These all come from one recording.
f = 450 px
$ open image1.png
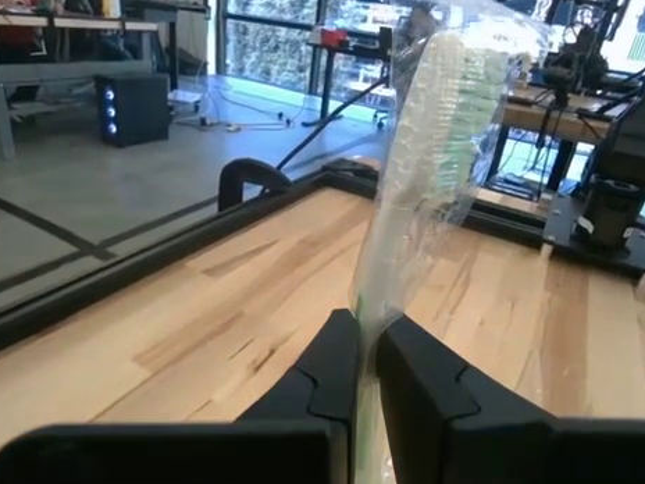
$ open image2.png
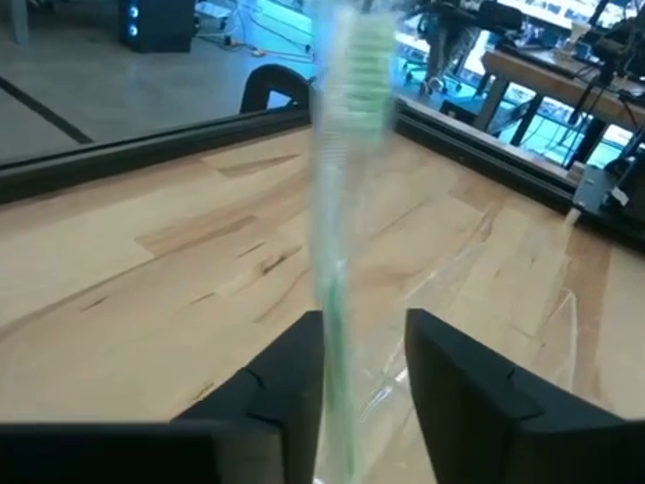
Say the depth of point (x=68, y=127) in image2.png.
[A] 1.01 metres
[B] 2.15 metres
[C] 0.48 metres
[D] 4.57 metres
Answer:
B
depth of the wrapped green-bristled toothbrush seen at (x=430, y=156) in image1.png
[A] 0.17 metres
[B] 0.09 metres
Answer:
B
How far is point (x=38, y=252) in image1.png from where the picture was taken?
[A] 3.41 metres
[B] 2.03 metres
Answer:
B
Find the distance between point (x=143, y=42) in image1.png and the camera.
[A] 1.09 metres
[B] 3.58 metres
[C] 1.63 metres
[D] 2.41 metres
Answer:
B
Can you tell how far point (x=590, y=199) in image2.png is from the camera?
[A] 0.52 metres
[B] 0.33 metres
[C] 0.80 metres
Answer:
A
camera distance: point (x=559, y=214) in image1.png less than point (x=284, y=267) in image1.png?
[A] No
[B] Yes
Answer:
A
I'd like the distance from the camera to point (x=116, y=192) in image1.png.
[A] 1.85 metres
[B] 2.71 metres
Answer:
B
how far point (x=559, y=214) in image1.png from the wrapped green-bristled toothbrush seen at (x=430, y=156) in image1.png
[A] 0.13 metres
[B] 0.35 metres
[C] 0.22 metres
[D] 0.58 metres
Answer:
D
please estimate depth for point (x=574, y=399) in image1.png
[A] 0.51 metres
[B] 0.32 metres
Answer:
B
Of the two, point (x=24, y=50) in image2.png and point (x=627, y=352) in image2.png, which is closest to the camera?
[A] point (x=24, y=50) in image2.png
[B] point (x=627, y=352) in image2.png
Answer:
B
